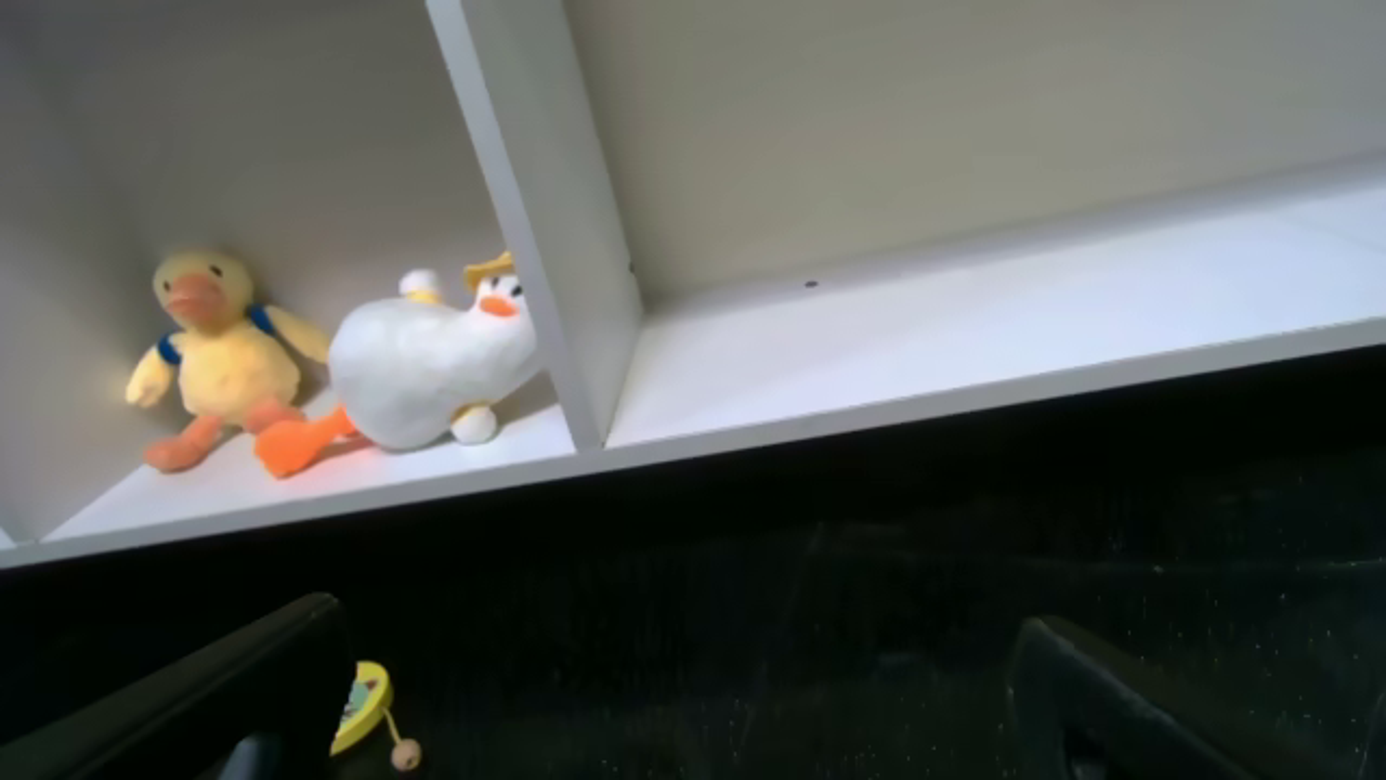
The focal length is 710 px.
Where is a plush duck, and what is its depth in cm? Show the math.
Pixel: (228, 358)
Opposite edges: (207, 453), (249, 278)
Span in pixels = √((249 − 207)² + (453 − 278)²) = 180 px
Actual span ≈ 10.9 cm
Depth = focal length × actual span / span in pixels = 710 × 10.9 / 180 = 43.0 cm
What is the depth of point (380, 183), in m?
0.43
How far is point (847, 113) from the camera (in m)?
0.44
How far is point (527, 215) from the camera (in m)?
0.28
